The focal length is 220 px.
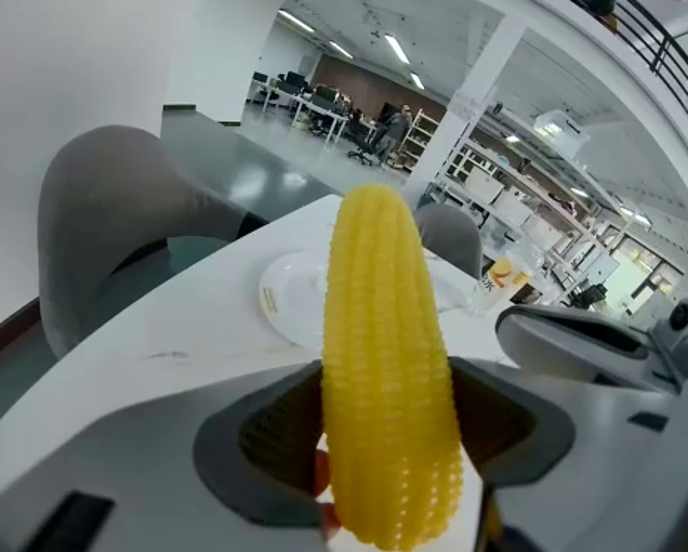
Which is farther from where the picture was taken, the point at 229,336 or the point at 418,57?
the point at 418,57

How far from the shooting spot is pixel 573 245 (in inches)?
73.31

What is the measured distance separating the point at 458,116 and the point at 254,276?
82.33 inches

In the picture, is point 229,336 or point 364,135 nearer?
point 229,336

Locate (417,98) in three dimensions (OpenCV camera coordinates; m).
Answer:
(1.638, -4.267, 4.188)

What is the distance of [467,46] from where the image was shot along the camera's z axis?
1.897 m

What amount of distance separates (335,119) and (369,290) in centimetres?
572.5

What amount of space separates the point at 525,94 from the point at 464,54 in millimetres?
1187

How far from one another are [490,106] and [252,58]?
13.144 feet

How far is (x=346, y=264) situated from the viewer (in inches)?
3.87

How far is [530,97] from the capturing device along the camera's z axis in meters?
2.078

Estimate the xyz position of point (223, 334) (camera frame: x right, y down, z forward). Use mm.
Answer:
(-122, 60, 218)

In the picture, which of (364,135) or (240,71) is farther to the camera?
(364,135)

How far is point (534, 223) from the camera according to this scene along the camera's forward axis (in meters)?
1.626

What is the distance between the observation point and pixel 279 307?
26.2cm

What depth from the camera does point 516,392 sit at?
64 mm

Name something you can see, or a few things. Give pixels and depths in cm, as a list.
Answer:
- yellow corn cob [386, 382]: 8.1 cm
- white plate [298, 291]: 29.0 cm

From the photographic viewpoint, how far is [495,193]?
1.707m
